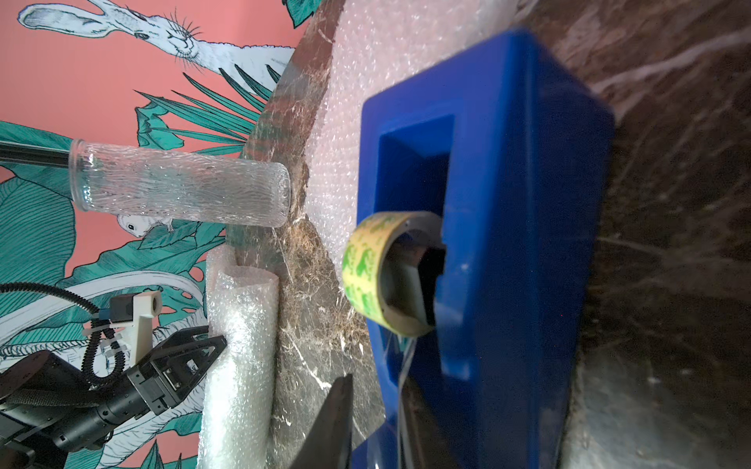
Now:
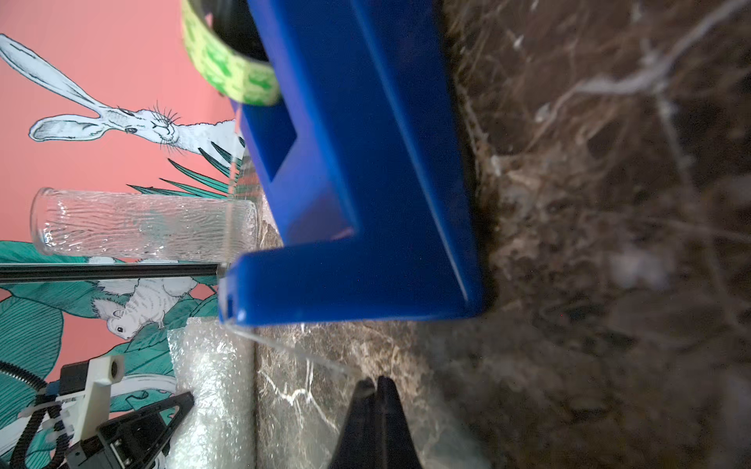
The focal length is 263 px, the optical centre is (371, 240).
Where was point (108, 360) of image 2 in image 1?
[149, 298]
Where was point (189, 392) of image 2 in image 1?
[222, 336]
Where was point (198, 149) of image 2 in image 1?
[219, 69]
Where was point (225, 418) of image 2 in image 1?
[252, 362]
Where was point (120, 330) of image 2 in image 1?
[131, 227]
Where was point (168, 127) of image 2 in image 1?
[186, 40]
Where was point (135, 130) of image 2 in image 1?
[147, 37]
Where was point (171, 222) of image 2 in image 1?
[207, 190]
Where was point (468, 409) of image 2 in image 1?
out of view
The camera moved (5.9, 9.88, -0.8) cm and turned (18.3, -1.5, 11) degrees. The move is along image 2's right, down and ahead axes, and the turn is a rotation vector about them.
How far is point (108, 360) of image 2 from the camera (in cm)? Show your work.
In image 1: (149, 298)
Lens distortion: small, but non-square pixels can throw off triangulation
Estimated depth ≈ 30.4 cm
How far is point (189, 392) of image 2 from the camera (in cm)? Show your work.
In image 1: (222, 336)
Lens distortion: small, but non-square pixels can throw off triangulation
Estimated depth ≈ 30.7 cm
